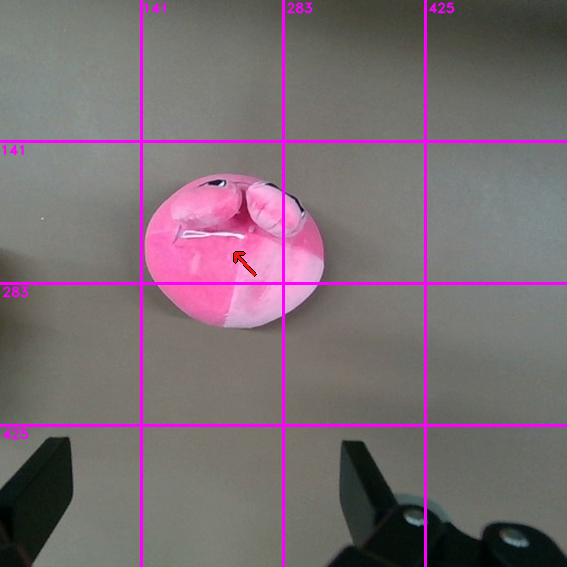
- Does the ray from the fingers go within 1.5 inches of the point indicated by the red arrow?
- No.
